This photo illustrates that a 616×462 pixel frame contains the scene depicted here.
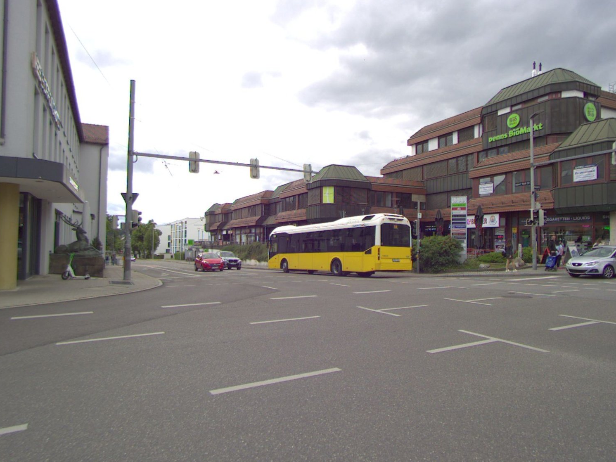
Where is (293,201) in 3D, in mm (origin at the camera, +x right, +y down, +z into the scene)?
(-1998, -3784, 54010)

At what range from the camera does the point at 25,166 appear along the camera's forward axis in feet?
36.6

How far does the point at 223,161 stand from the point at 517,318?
1563 centimetres

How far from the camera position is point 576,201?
91.8ft

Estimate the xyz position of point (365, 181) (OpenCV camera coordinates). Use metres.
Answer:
(6.09, -5.09, 44.08)

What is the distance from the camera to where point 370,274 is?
2116 centimetres

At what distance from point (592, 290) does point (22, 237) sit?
19074 millimetres

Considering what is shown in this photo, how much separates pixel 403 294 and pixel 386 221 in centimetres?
1018

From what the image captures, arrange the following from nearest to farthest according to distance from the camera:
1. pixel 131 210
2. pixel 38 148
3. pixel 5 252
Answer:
1. pixel 5 252
2. pixel 38 148
3. pixel 131 210

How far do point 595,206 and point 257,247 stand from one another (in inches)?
1388

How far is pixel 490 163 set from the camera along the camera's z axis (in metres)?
35.0

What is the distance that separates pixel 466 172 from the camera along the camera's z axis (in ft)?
122

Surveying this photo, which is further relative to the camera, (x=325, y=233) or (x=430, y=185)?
(x=430, y=185)

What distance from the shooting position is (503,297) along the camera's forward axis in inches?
429

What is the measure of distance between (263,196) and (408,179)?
22.5 m

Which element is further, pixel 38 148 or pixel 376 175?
pixel 376 175

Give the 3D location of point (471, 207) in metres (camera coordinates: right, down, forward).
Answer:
(13.96, -1.90, 35.84)

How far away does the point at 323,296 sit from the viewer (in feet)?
36.2

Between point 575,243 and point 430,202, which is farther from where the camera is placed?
point 430,202

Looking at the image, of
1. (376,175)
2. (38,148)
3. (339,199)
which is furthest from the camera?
(376,175)

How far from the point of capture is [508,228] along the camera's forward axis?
33917mm

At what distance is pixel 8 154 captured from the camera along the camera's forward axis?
1186 cm

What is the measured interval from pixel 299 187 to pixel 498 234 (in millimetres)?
22821
